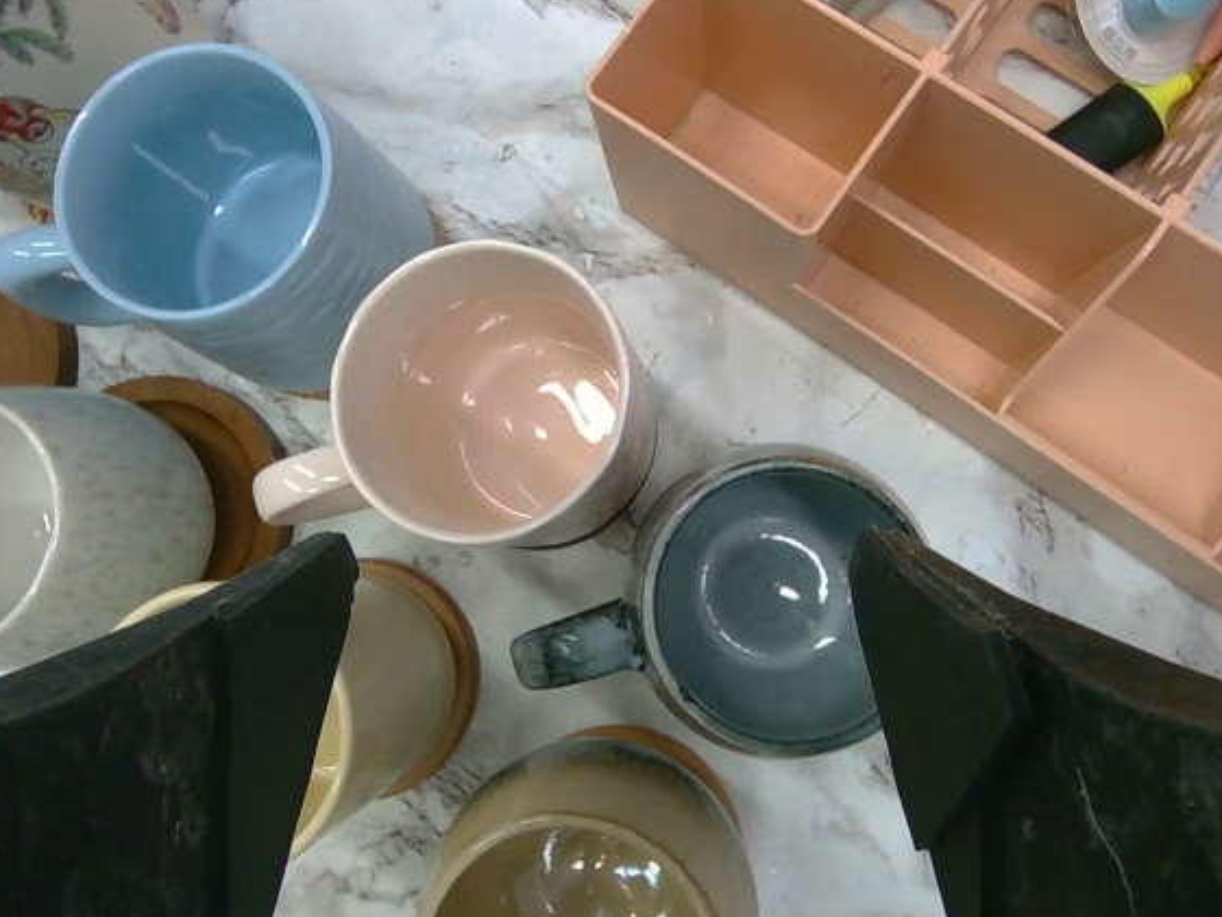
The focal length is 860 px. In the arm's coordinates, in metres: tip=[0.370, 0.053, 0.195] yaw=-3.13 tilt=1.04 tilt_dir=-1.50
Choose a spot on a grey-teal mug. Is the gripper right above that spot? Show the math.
Grey-teal mug: at (735, 613)
Going straight down, the gripper lands at: (638, 558)
Error right in the picture ≈ 0.026 m
Error up in the picture ≈ -0.016 m
Picture right, in the arm's axes = (cos(yaw), sin(yaw)) = (cos(-3.13), sin(-3.13)) = (-1.000, -0.012)
Picture up, in the arm's axes = (-sin(yaw), cos(yaw)) = (0.012, -1.000)
Move = error right × picture right + error up × picture up = 0.026 × (-1.000, -0.012) + (-0.016) × (0.012, -1.000) = (-0.026, 0.016) m
Goal = tip + move = (0.370, 0.053) + (-0.026, 0.016) = (0.344, 0.069) m
Length of the move = √((-0.026)² + 0.016²) = 0.031 m
Lined up (within 0.02 m)? 0.031 ≥ 0.02, so no
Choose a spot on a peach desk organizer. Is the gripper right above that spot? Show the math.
Peach desk organizer: at (1044, 349)
Going straight down, the gripper lands at: (638, 558)
Error right in the picture ≈ 0.127 m
Error up in the picture ≈ 0.065 m
Picture right, in the arm's axes = (cos(yaw), sin(yaw)) = (cos(-3.13), sin(-3.13)) = (-1.000, -0.012)
Picture up, in the arm's axes = (-sin(yaw), cos(yaw)) = (0.012, -1.000)
Move = error right × picture right + error up × picture up = 0.127 × (-1.000, -0.012) + 0.065 × (0.012, -1.000) = (-0.126, -0.067) m
Goal = tip + move = (0.370, 0.053) + (-0.126, -0.067) = (0.244, -0.014) m
Length of the move = √((-0.126)² + (-0.067)²) = 0.143 m
Lined up (within 0.02 m)? 0.143 ≥ 0.02, so no
